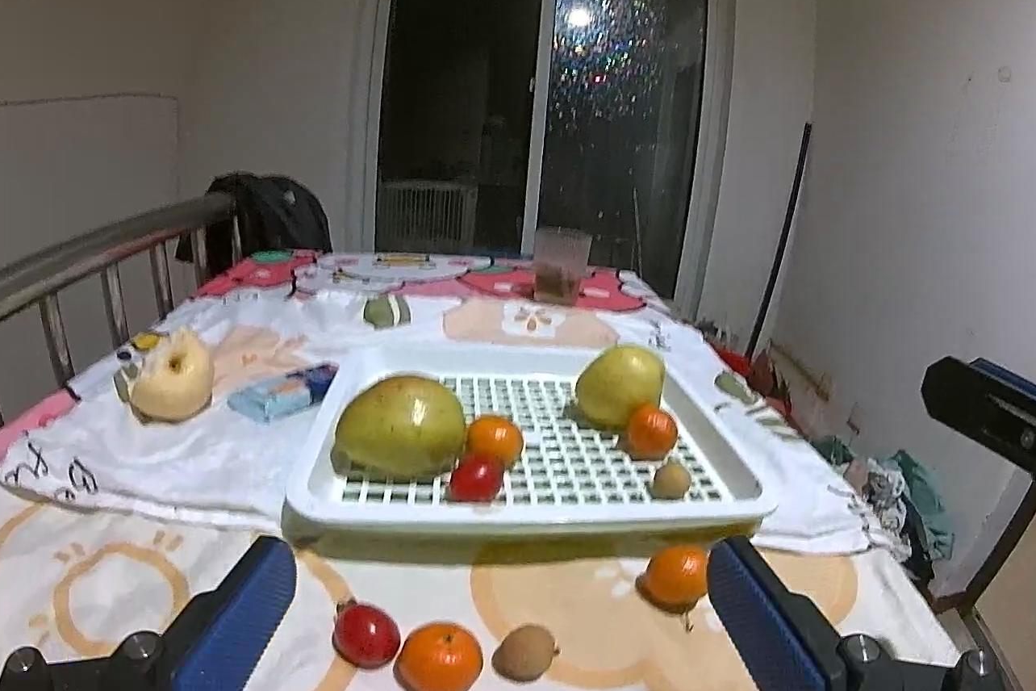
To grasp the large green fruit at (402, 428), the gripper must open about 8cm.
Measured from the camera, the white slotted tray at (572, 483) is 34cm away.
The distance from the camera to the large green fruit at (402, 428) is 30cm.
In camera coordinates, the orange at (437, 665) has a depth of 19cm.
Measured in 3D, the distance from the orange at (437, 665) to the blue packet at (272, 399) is 28cm.
